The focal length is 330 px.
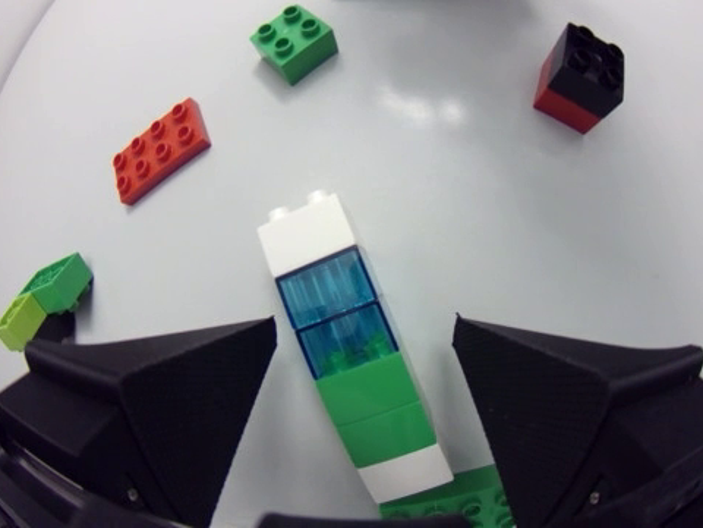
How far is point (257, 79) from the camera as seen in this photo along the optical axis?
152 mm

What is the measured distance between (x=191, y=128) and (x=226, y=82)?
1.43 inches

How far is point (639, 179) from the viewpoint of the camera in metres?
0.122

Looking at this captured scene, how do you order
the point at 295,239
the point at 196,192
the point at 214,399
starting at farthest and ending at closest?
the point at 196,192
the point at 295,239
the point at 214,399

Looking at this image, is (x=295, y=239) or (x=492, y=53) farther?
(x=492, y=53)

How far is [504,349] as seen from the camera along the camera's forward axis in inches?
3.15

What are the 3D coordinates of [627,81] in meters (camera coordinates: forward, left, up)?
(0.122, -0.163, 0.104)

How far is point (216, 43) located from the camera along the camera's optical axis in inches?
6.23

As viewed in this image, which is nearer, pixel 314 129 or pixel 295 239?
pixel 295 239

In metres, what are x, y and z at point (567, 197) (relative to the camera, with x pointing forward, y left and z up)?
(0.128, -0.100, 0.029)

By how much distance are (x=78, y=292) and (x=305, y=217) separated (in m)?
0.155

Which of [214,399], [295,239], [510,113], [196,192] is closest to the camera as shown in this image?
[214,399]

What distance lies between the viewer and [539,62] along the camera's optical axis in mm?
131

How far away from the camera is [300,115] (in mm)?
148

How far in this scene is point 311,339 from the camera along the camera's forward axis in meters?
0.111

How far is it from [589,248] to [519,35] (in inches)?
4.69

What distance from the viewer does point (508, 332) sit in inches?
3.28

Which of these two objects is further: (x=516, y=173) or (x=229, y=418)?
(x=516, y=173)

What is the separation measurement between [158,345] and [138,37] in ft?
0.816

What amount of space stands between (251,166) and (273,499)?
0.173m

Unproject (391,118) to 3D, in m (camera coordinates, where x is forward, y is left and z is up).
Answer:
(0.141, -0.018, 0.066)

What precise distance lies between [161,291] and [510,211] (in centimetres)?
17.5

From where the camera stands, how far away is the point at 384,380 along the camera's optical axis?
107mm
